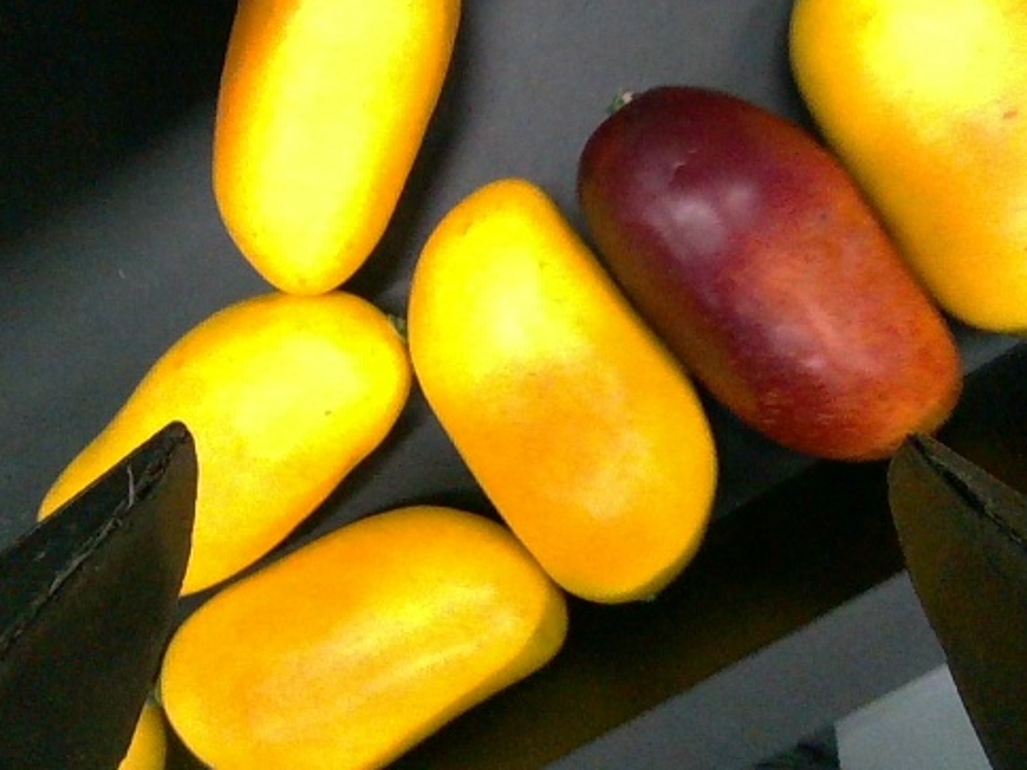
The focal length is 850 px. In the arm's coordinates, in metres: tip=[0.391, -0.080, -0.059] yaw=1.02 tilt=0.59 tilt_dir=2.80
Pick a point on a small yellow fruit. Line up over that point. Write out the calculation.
Small yellow fruit: pixel (287, 387)
Going straight down, the gripper lands at: (559, 391)
Offset right in the image ≈ -0.068 m
Offset up in the image ≈ -0.002 m
Image right, in the arm's axes = (cos(yaw), sin(yaw)) = (cos(1.02), sin(1.02)) = (0.523, 0.852)
Image up, in the arm's axes = (-sin(yaw), cos(yaw)) = (-0.852, 0.523)
Move = offset right · image right + offset up · image up = -0.068 · (0.523, 0.852) + (-0.002) · (-0.852, 0.523) = (-0.034, -0.059) m
Goal = tip + move = (0.391, -0.080) + (-0.034, -0.059) = (0.357, -0.139) m
Distance to move = √((-0.034)² + (-0.059)²) = 0.068 m
Lined up to begin with (within 0.02 m)? 0.068 ≥ 0.02, so no
